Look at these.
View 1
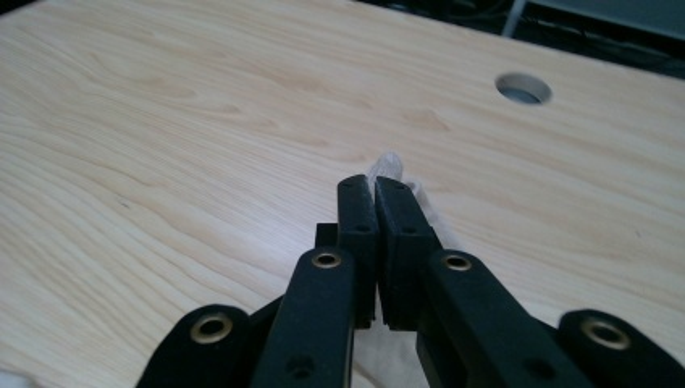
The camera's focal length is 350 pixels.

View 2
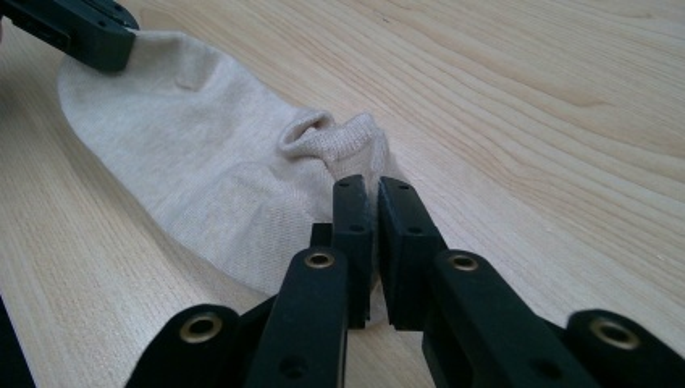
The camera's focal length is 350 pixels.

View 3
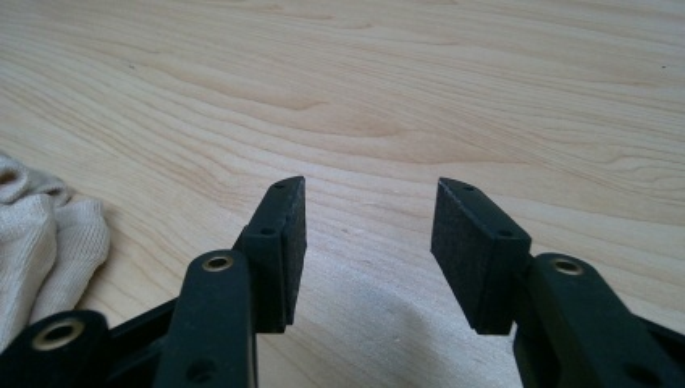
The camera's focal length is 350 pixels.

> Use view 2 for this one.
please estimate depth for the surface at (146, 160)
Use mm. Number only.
153
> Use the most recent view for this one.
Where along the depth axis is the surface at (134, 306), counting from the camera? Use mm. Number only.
127
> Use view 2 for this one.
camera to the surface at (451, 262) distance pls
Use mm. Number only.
71
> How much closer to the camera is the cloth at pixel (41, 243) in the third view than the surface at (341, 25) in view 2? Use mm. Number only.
101
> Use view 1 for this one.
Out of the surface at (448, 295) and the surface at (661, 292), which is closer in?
surface at (448, 295)
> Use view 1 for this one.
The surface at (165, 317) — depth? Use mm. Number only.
188
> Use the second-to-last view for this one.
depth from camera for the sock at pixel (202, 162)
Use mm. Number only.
158
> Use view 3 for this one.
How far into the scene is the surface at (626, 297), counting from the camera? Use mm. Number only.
122
